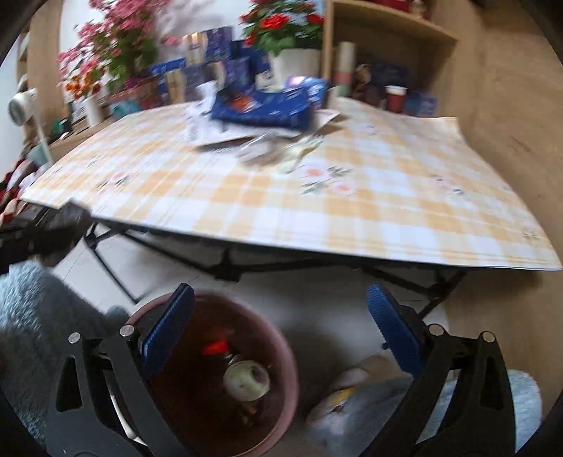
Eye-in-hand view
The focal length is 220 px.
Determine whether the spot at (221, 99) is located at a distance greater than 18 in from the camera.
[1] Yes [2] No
2
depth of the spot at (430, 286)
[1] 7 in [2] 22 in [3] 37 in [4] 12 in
4
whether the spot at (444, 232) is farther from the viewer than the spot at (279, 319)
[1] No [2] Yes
1
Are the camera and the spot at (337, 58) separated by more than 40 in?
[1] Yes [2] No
2
